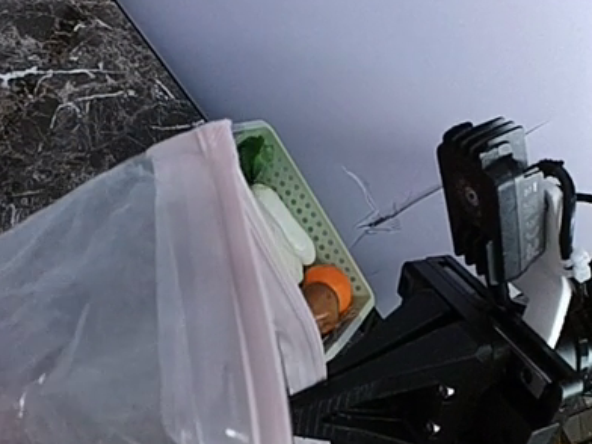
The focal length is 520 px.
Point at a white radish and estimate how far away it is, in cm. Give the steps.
Position in the image: (287, 216)
Edge pixels: (259, 184), (313, 261)
Span in pixels = √((313 - 259)² + (261 - 184)²) = 94 px
Actual span ≈ 12.4 cm
Distance from the camera = focal length × actual span / span in pixels = 520 × 12.4 / 94 = 68.6 cm
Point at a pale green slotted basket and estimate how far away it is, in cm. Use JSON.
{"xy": [284, 177], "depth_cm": 70.7}
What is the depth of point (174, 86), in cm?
72.8
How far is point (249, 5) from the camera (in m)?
0.721
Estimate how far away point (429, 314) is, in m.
0.201
